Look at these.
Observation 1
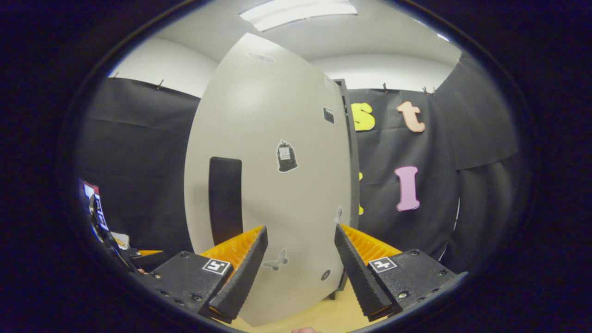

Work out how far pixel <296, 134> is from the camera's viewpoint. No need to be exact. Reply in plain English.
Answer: In this image, the depth of pixel <296, 134> is roughly 252 mm.
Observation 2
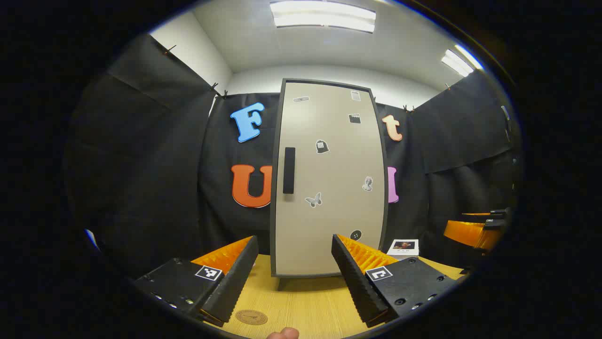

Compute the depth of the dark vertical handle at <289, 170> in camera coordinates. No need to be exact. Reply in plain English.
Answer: Seen from the camera, the dark vertical handle at <289, 170> lies at a depth of 411 mm.
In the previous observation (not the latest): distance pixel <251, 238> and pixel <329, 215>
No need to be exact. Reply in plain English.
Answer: The Euclidean distance from pixel <251, 238> to pixel <329, 215> measures 213 mm.
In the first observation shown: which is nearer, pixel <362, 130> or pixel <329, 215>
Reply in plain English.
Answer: Looking at pixel <362, 130> and pixel <329, 215>, the camera sits closer to pixel <329, 215>.
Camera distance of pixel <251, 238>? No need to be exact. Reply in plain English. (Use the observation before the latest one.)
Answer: Looking through the camera, pixel <251, 238> is about 124 mm away.
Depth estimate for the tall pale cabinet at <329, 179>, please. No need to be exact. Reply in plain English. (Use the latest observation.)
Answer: Seen from the camera, the tall pale cabinet at <329, 179> lies at a depth of 427 mm.
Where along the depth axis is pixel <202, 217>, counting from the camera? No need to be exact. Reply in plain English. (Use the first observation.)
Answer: Pixel <202, 217> has a depth from the camera of 134 mm.
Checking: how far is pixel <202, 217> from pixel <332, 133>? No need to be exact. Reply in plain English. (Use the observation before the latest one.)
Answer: The distance of pixel <202, 217> from pixel <332, 133> is about 320 mm.
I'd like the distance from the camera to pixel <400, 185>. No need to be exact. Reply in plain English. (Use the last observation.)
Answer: Relative to the camera, pixel <400, 185> sits at a depth of 871 mm.
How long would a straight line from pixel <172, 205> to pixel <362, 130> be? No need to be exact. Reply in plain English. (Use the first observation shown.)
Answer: The 3D distance between pixel <172, 205> and pixel <362, 130> comes to 1475 mm.
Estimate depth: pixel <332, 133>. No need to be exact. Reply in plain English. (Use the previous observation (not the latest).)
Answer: Looking through the camera, pixel <332, 133> is about 337 mm away.
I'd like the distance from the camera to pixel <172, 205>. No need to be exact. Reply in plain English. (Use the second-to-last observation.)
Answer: In camera coordinates, pixel <172, 205> has a depth of 771 mm.
